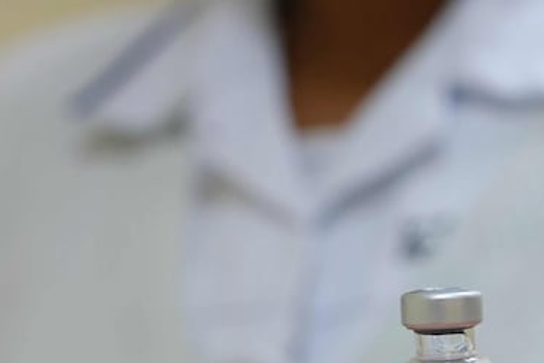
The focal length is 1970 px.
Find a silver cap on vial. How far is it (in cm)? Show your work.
Position in the image: (441, 310)
Endpoints: (400, 312), (481, 307)
Span in the image = √((481 − 400)² + (312 − 307)²) = 81 px
True span ≈ 1.4 cm
Depth = focal length × true span / span in the image = 1970 × 1.4 / 81 = 34.0 cm
